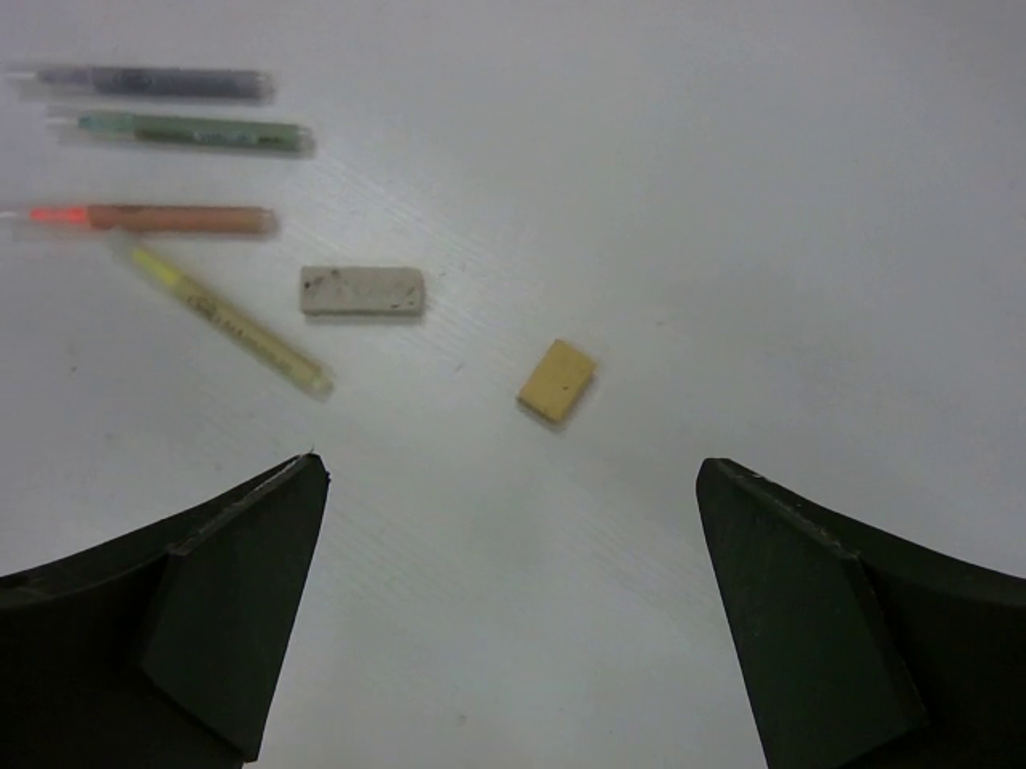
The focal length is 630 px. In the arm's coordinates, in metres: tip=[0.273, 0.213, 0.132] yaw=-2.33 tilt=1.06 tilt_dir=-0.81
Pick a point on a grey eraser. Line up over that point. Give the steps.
Grey eraser: at (329, 289)
Spot straight below the gripper: (485, 490)
Error right in the picture: about -0.069 m
Error up in the picture: about 0.087 m
Picture right, in the arm's axes = (cos(yaw), sin(yaw)) = (cos(-2.33), sin(-2.33)) = (-0.688, -0.725)
Picture up, in the arm's axes = (-sin(yaw), cos(yaw)) = (0.725, -0.688)
Move = error right * picture right + error up * picture up = -0.069 * (-0.688, -0.725) + 0.087 * (0.725, -0.688) = (0.111, -0.010) m
Target = tip + move = (0.273, 0.213) + (0.111, -0.010) = (0.384, 0.203) m
Distance to move = sqrt(0.111^2 + (-0.010)^2) = 0.111 m
Lined up to begin with (within 0.02 m)? 0.111 >= 0.02, so no
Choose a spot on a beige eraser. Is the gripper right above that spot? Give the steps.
Beige eraser: at (561, 377)
Spot straight below the gripper: (485, 490)
Error right in the picture: about 0.033 m
Error up in the picture: about 0.049 m
Picture right, in the arm's axes = (cos(yaw), sin(yaw)) = (cos(-2.33), sin(-2.33)) = (-0.688, -0.725)
Picture up, in the arm's axes = (-sin(yaw), cos(yaw)) = (0.725, -0.688)
Move = error right * picture right + error up * picture up = 0.033 * (-0.688, -0.725) + 0.049 * (0.725, -0.688) = (0.013, -0.058) m
Target = tip + move = (0.273, 0.213) + (0.013, -0.058) = (0.286, 0.155) m
Distance to move = sqrt(0.013^2 + (-0.058)^2) = 0.059 m
Lined up (within 0.02 m)? 0.059 >= 0.02, so no
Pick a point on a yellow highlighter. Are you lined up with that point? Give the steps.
Yellow highlighter: at (294, 364)
Spot straight below the gripper: (485, 490)
Error right in the picture: about -0.083 m
Error up in the picture: about 0.054 m
Picture right, in the arm's axes = (cos(yaw), sin(yaw)) = (cos(-2.33), sin(-2.33)) = (-0.688, -0.725)
Picture up, in the arm's axes = (-sin(yaw), cos(yaw)) = (0.725, -0.688)
Move = error right * picture right + error up * picture up = -0.083 * (-0.688, -0.725) + 0.054 * (0.725, -0.688) = (0.096, 0.023) m
Target = tip + move = (0.273, 0.213) + (0.096, 0.023) = (0.369, 0.236) m
Distance to move = sqrt(0.096^2 + 0.023^2) = 0.099 m
Lined up (within 0.02 m)? 0.099 >= 0.02, so no
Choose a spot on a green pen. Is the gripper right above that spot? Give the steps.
Green pen: at (201, 132)
Spot straight below the gripper: (485, 490)
Error right in the picture: about -0.134 m
Error up in the picture: about 0.164 m
Picture right, in the arm's axes = (cos(yaw), sin(yaw)) = (cos(-2.33), sin(-2.33)) = (-0.688, -0.725)
Picture up, in the arm's axes = (-sin(yaw), cos(yaw)) = (0.725, -0.688)
Move = error right * picture right + error up * picture up = -0.134 * (-0.688, -0.725) + 0.164 * (0.725, -0.688) = (0.211, -0.016) m
Target = tip + move = (0.273, 0.213) + (0.211, -0.016) = (0.484, 0.197) m
Distance to move = sqrt(0.211^2 + (-0.016)^2) = 0.212 m
Lined up (within 0.02 m)? 0.212 >= 0.02, so no
